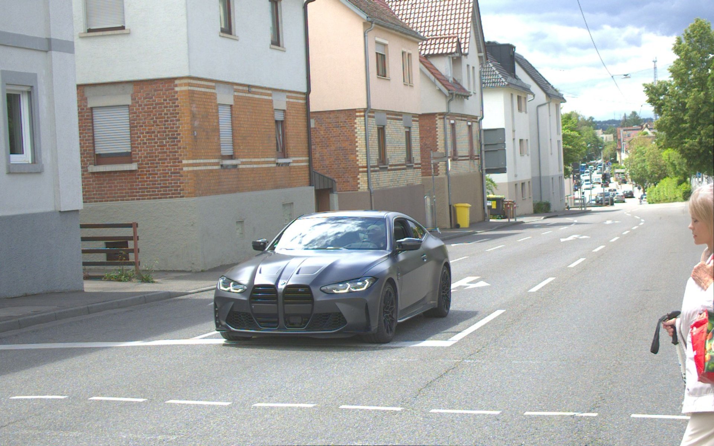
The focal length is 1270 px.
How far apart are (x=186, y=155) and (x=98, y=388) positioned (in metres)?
18.1

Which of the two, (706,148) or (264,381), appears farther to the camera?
(706,148)

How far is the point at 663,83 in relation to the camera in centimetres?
7598

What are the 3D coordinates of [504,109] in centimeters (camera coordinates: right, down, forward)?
(902, -657, 7697)

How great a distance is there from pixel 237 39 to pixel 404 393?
70.2ft

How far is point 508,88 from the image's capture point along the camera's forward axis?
76.8 meters

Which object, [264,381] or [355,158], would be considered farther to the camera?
[355,158]

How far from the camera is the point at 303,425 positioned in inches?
345

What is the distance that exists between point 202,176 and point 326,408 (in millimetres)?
19281

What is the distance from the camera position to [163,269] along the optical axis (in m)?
28.7

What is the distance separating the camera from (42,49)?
21.6 m

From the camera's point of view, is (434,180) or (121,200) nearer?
(121,200)

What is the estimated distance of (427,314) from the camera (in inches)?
591

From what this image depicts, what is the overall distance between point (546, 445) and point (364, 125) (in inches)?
1390

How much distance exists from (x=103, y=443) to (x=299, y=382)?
9.32ft

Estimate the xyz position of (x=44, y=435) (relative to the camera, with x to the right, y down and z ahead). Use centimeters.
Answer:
(-211, 146, 867)

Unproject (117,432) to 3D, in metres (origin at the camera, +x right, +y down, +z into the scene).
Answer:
(-1.61, 1.44, 8.66)

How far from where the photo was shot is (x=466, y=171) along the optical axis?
5782cm

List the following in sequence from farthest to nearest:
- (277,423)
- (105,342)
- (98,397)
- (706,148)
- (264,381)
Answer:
(706,148)
(105,342)
(264,381)
(98,397)
(277,423)

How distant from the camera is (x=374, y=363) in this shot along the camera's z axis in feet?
39.6

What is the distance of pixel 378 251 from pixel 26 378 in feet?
14.5

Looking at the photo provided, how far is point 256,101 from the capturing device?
31.7m

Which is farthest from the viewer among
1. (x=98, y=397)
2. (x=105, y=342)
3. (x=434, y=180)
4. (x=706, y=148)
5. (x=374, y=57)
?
(x=706, y=148)
